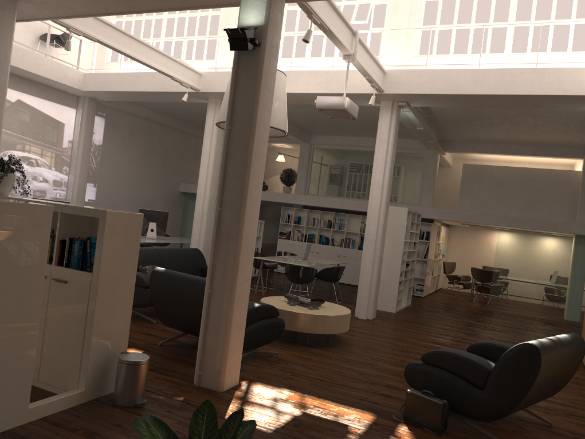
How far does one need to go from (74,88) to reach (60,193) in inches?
126

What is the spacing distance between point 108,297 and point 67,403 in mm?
1046

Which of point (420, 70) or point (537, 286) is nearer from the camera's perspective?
point (420, 70)

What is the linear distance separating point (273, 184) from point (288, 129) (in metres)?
7.03

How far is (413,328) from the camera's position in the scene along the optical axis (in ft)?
36.7

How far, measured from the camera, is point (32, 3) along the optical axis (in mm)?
8181

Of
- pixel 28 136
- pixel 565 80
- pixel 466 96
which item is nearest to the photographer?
pixel 565 80

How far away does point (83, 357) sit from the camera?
5.04 meters

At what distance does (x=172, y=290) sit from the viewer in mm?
6944

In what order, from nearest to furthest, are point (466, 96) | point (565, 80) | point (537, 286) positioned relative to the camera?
point (565, 80), point (466, 96), point (537, 286)

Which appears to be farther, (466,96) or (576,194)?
(576,194)

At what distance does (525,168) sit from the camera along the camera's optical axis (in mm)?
16715

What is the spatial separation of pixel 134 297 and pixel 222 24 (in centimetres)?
861

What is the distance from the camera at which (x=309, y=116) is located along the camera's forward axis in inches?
625

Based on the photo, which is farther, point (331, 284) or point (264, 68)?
point (331, 284)

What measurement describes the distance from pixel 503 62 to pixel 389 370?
7330 millimetres

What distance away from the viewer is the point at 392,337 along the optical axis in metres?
9.95

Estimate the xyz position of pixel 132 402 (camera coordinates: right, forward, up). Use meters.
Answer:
(-1.59, 5.05, -1.81)

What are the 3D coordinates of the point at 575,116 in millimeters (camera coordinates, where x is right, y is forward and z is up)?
(6766, 12141, 2472)

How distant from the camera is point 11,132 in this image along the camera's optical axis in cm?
1370

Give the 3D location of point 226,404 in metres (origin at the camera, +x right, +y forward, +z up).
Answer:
(-0.70, 5.42, -1.98)

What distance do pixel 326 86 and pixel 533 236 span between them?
28.0ft

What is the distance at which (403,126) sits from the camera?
15.7 metres
